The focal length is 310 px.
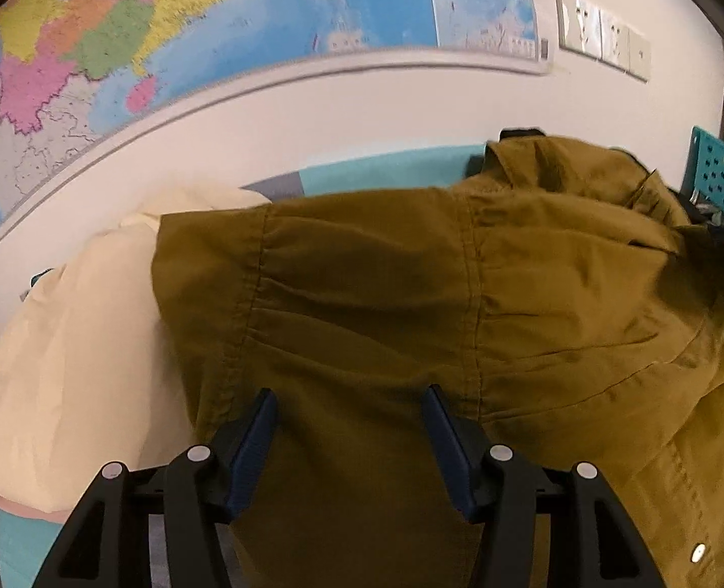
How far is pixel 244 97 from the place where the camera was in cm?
23.7

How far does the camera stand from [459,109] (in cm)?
29.0

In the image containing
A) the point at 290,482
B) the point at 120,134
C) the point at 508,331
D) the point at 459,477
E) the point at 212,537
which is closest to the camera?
the point at 212,537

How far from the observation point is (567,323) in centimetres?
12.6

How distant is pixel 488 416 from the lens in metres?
0.113

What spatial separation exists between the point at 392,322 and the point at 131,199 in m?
0.317

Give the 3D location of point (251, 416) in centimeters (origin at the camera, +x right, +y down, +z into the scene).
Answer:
(-3.7, 4.1, 9.4)

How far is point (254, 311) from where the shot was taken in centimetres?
12.9

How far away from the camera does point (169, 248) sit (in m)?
0.134

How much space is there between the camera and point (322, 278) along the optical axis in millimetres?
133

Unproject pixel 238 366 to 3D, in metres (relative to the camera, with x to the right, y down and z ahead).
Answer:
(-0.051, 0.030, 0.119)

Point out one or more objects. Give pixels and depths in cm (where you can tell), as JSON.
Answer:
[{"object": "teal perforated rack", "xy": [721, 179]}, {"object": "teal table", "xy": [372, 172], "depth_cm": 30.2}, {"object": "olive-brown jacket", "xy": [397, 301], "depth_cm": 13.0}, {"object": "cream garment", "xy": [73, 351]}, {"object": "wall map", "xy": [144, 43]}]

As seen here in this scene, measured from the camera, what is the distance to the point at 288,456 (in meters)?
0.108

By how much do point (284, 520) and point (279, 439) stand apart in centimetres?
3.5

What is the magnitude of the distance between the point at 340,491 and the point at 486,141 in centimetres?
37.1

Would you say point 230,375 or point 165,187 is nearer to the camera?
point 230,375

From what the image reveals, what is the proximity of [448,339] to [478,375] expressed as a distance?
0.020 metres

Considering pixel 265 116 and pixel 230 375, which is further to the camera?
pixel 265 116
